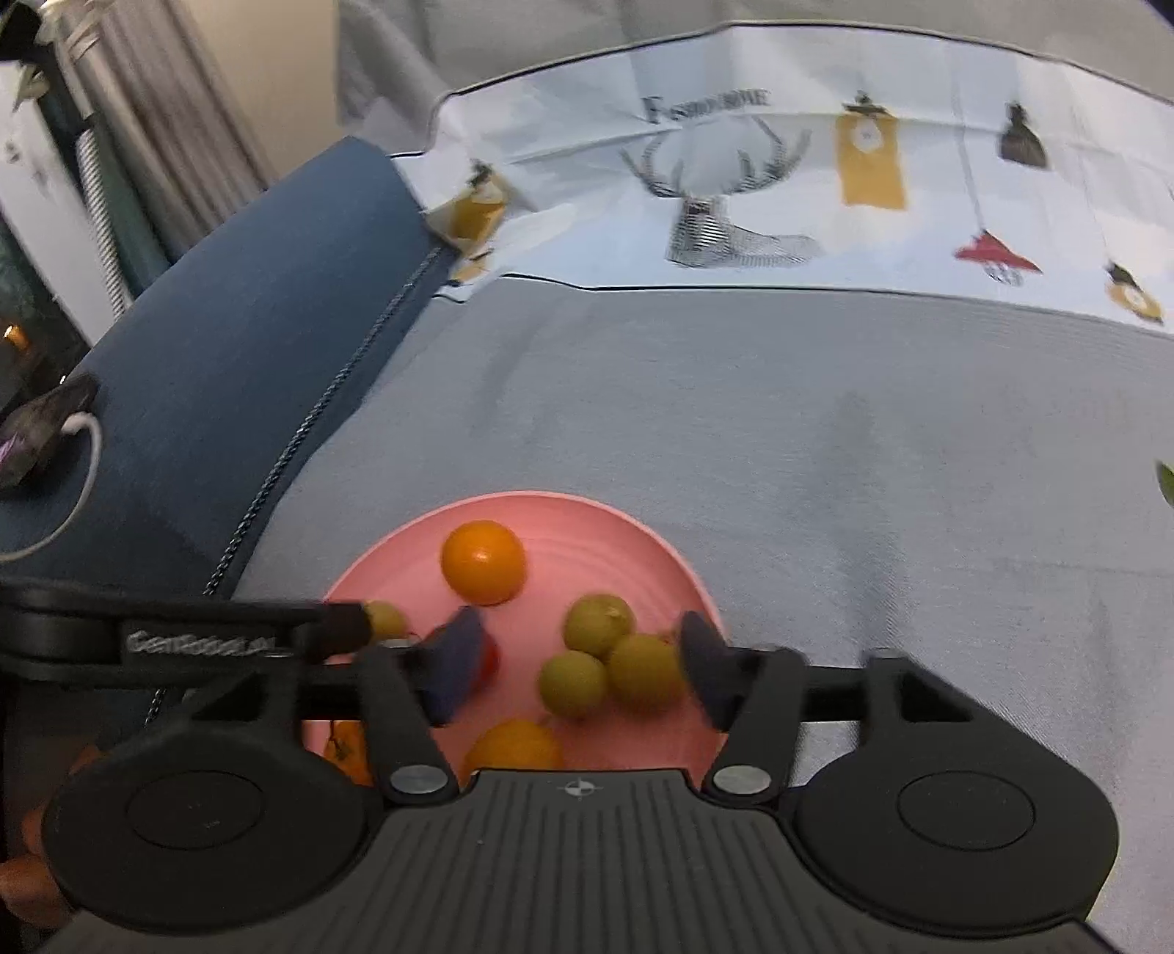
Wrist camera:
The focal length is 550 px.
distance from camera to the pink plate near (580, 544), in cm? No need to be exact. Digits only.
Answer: 25
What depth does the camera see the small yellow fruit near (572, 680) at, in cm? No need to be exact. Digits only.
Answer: 19
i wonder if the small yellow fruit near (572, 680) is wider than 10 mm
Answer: Yes.
